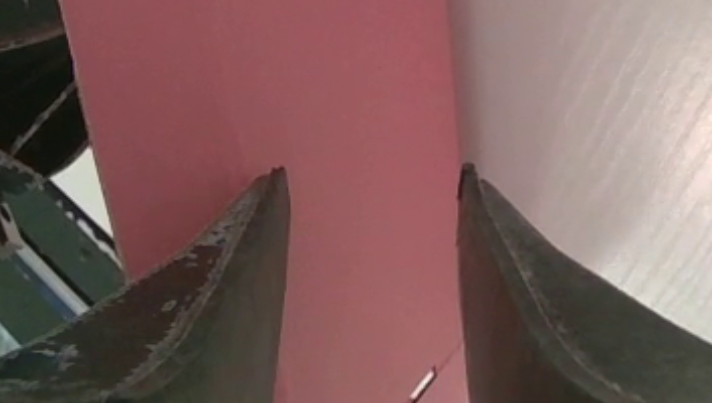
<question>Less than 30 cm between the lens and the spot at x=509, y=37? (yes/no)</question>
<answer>Yes.</answer>
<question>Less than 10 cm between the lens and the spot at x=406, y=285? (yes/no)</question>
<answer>No.</answer>
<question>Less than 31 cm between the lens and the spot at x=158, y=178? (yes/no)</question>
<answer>Yes.</answer>
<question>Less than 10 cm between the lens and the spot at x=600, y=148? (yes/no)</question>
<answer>No.</answer>
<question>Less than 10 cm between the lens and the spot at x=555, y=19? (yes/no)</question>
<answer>No.</answer>
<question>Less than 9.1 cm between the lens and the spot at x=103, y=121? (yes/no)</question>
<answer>No.</answer>
